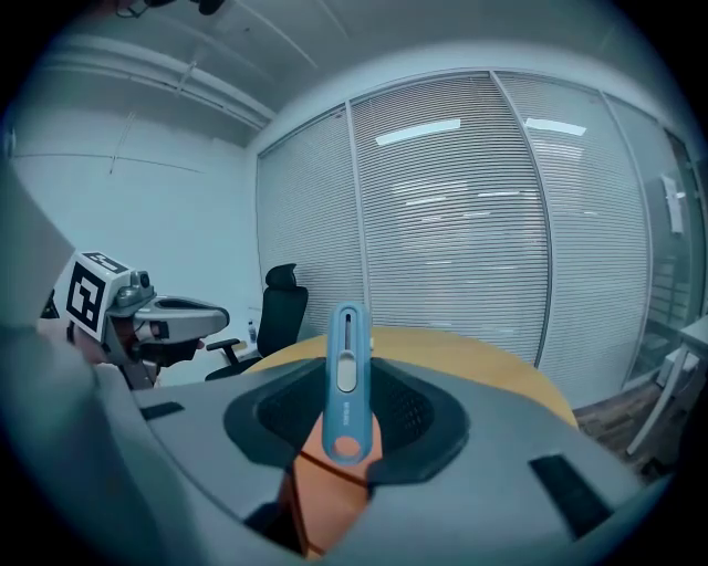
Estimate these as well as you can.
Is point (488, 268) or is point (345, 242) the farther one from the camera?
Point (345, 242)

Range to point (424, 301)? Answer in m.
About 0.924 m

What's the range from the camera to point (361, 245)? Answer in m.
About 1.046 m

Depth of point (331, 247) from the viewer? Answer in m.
About 1.162 m

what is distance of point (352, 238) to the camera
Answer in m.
About 1.085 m

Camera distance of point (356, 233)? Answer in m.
About 1.069 m

